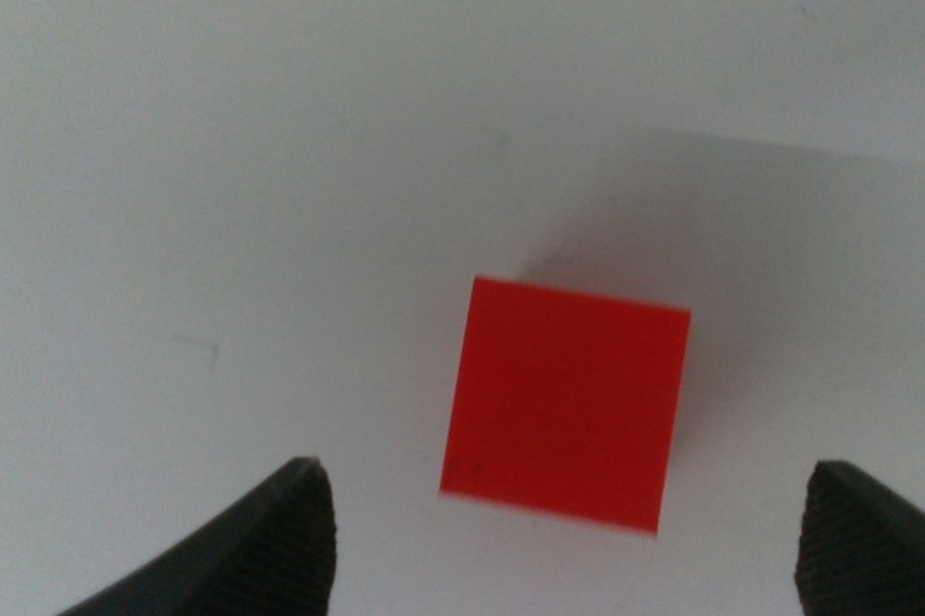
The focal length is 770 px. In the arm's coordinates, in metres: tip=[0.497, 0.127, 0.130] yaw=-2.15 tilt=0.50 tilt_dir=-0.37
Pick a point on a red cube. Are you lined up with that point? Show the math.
Red cube: at (566, 406)
Spot straight below the gripper: (578, 491)
Offset right in the picture ≈ -0.003 m
Offset up in the picture ≈ 0.019 m
Picture right, in the arm's axes = (cos(yaw), sin(yaw)) = (cos(-2.15), sin(-2.15)) = (-0.547, -0.837)
Picture up, in the arm's axes = (-sin(yaw), cos(yaw)) = (0.837, -0.547)
Move = offset right × picture right + offset up × picture up = -0.003 × (-0.547, -0.837) + 0.019 × (0.837, -0.547) = (0.018, -0.008) m
New position = tip + move = (0.497, 0.127) + (0.018, -0.008) = (0.515, 0.119) m
Distance to move = √(0.018² + (-0.008)²) = 0.01970 m
Lined up (within 0.02 m)? 0.01970 < 0.02, so yes
